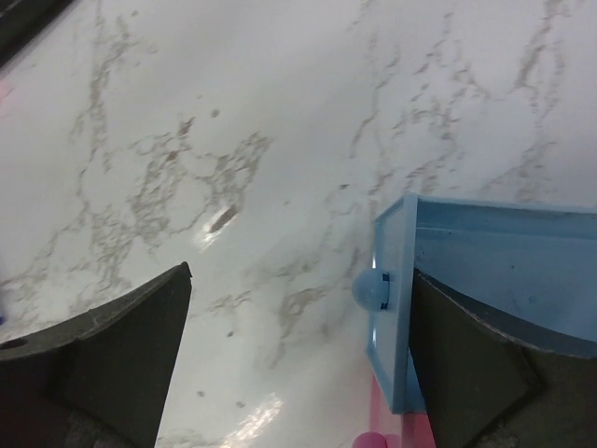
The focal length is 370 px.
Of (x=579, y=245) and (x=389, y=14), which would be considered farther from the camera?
(x=389, y=14)

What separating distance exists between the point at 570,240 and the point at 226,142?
17.9 centimetres

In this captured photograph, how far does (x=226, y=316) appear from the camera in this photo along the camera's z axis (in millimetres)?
204

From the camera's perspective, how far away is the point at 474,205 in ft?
0.492

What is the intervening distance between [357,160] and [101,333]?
156 mm

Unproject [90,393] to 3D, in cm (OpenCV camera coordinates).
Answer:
(-4.4, 3.6, 7.7)

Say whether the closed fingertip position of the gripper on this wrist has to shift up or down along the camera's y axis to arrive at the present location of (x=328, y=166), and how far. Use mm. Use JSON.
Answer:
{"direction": "up", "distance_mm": 53}

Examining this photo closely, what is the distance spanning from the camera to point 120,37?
8.51 inches

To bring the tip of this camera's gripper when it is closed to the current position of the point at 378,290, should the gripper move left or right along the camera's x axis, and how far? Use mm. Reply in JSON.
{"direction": "right", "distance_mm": 35}

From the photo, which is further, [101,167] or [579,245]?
[101,167]

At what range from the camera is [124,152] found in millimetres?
213

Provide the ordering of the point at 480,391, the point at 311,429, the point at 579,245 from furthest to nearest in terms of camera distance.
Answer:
the point at 311,429, the point at 579,245, the point at 480,391

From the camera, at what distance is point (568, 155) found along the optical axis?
0.637 feet

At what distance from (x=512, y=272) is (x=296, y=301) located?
0.350 ft

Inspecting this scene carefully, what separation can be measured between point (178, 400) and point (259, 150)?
0.148 m

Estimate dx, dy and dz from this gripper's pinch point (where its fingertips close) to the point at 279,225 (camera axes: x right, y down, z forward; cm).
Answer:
(-0.8, -2.0, 5.5)

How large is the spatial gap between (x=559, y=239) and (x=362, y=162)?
0.100 meters

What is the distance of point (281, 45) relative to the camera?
0.684 feet

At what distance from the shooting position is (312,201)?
0.203 metres

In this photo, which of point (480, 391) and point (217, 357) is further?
point (217, 357)

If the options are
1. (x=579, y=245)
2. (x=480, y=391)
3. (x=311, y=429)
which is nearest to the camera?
(x=480, y=391)

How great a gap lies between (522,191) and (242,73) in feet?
0.555

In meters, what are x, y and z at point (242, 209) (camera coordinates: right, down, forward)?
(-0.031, -0.009, 0.206)

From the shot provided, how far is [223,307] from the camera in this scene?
20.4 centimetres

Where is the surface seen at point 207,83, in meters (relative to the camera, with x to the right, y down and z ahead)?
(-0.052, -0.082, 0.211)

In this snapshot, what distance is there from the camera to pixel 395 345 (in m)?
0.130

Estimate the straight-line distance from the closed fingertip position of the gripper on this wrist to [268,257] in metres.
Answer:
0.056
